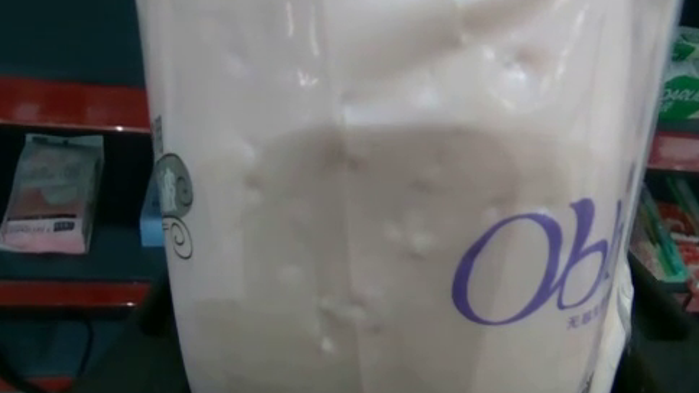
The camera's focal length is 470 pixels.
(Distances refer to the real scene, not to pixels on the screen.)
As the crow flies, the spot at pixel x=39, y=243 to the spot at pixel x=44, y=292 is seventy-six millimetres.
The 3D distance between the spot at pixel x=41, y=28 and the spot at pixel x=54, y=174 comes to four hundred twenty-one millimetres.
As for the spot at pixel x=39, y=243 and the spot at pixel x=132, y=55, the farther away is the spot at pixel x=39, y=243.
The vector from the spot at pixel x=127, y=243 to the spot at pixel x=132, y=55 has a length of four hundred twenty-eight millimetres.
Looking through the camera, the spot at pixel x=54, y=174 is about seven hundred sixty-two millimetres away.
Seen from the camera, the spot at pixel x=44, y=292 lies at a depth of seven hundred sixteen millimetres.
